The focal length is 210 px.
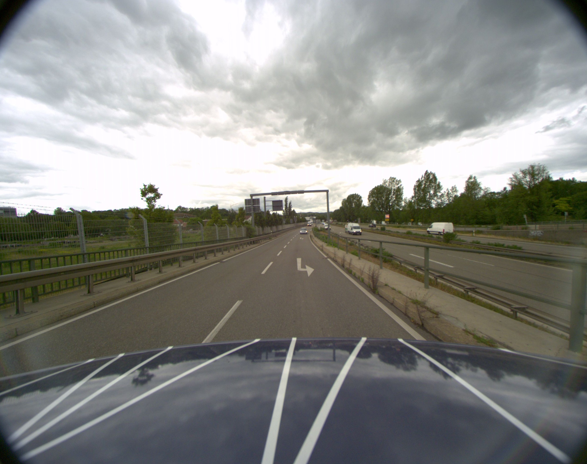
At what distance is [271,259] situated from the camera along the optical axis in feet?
41.6

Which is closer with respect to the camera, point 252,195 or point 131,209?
point 131,209

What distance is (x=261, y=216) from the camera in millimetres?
34617

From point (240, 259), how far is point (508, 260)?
2263cm

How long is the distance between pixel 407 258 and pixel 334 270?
14.4 metres

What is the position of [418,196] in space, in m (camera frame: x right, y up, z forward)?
(45.42, 12.90, 75.15)

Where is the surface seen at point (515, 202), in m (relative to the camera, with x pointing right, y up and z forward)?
(48.25, 6.48, 44.96)

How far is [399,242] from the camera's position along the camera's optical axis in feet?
104

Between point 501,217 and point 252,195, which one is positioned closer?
point 252,195

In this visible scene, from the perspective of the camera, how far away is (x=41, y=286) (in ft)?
13.8

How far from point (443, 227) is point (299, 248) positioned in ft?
120

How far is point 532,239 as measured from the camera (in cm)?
2951

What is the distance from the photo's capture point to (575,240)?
25.2 meters

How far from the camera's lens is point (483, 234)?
37.4 meters

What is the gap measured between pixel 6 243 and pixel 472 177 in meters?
81.0

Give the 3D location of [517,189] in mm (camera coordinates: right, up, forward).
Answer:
(46356, 8740, 42681)

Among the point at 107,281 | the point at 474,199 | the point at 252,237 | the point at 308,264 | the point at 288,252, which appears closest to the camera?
the point at 107,281

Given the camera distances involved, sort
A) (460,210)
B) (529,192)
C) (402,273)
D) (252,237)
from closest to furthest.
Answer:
(402,273) → (252,237) → (529,192) → (460,210)

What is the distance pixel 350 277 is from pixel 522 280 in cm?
1271

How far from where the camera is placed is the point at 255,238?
26517 mm

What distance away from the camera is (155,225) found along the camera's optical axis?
10.8 meters

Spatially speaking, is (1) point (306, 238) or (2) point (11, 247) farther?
(1) point (306, 238)

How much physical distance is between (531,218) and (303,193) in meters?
49.5
